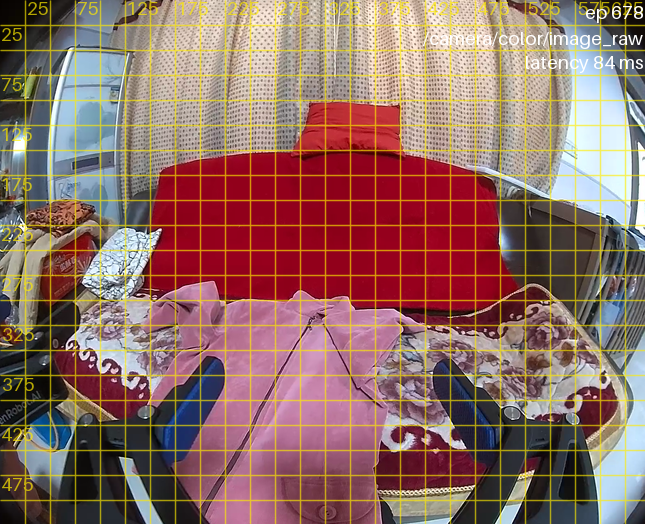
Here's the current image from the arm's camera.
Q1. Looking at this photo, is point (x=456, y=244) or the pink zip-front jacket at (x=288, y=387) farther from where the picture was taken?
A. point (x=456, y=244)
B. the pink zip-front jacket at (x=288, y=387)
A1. A

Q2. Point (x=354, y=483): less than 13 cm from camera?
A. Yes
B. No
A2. B

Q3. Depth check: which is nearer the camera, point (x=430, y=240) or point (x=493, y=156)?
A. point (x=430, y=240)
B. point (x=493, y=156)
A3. A

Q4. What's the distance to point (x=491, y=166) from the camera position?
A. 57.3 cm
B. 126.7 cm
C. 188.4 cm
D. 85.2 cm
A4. D

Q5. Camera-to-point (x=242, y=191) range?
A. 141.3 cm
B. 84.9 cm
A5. B

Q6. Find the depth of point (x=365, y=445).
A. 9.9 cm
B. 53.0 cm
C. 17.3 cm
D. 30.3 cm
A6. D

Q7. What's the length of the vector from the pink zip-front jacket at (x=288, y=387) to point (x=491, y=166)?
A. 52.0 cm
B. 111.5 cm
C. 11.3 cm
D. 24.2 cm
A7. B

